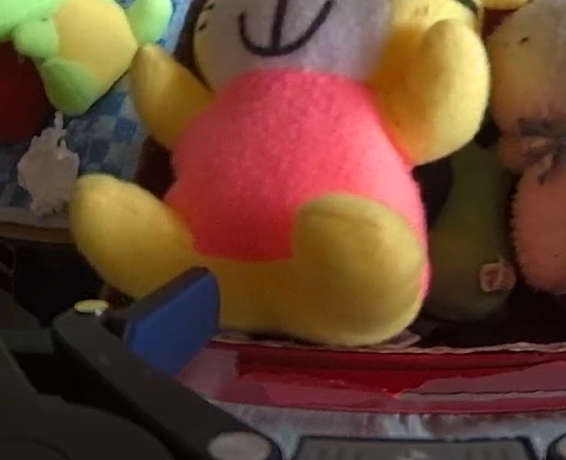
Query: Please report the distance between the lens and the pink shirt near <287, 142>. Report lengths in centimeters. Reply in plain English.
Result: Along the camera's viewing axis, the pink shirt near <287, 142> is 18.2 cm out.
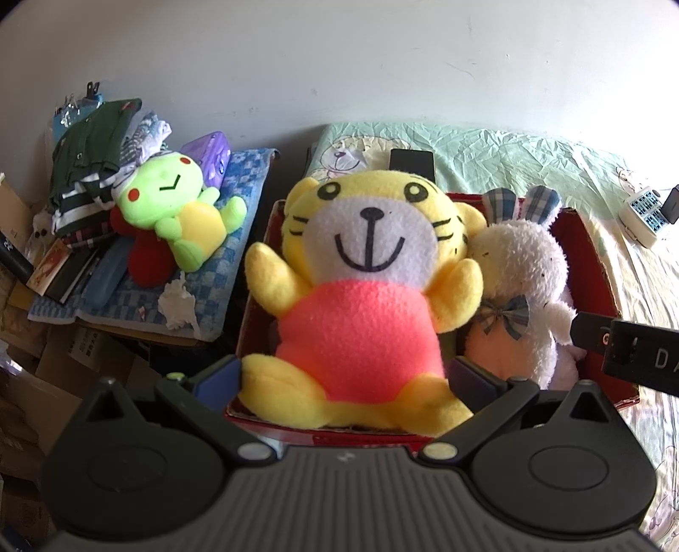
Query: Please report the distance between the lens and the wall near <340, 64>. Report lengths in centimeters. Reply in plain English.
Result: Along the camera's viewing axis, the wall near <340, 64> is 48.2 cm out.
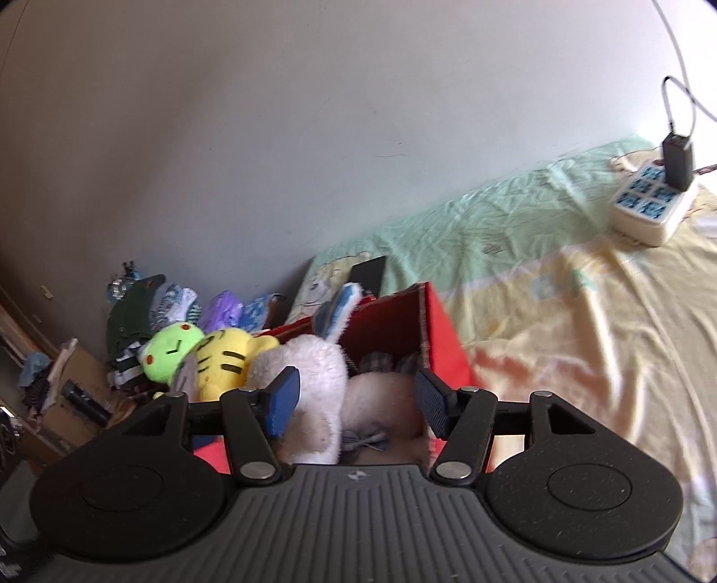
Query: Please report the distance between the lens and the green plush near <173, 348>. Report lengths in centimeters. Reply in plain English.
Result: Along the camera's viewing axis, the green plush near <173, 348> is 52.2 cm out.
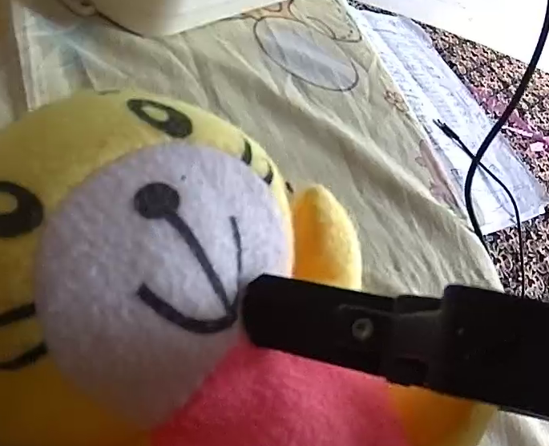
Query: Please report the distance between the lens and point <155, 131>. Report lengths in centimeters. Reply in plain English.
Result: Along the camera's viewing axis, point <155, 131> is 14.1 cm out.
